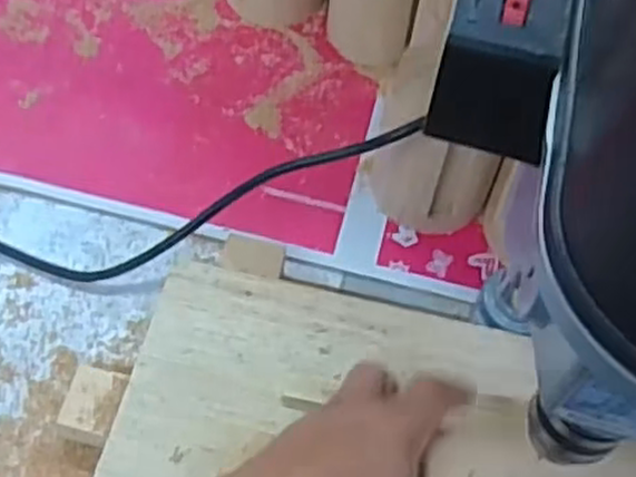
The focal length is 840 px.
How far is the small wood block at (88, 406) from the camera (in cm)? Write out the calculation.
Edge pixels: (104, 368), (76, 441)
True size: about 4.3 cm
Size in the image = sqrt((104 - 76)^2 + (441 - 368)^2) = 78 px
Distance = focal length * true size / size in the image = 840 * 4.3 / 78 = 46.3 cm
